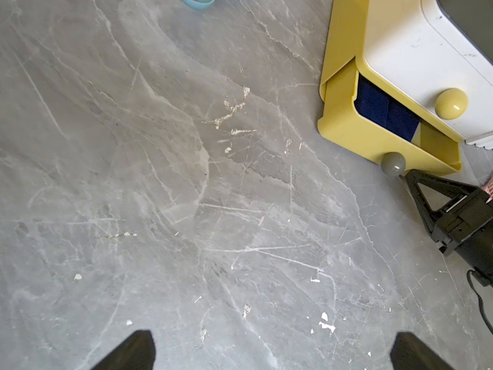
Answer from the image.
What distance along the pointing axis separates the jaws from the grey knob near (393, 164)? 24.0 cm
Where does the grey knob near (393, 164) sit laterally compared with the fingertips? Right by 15.6 cm
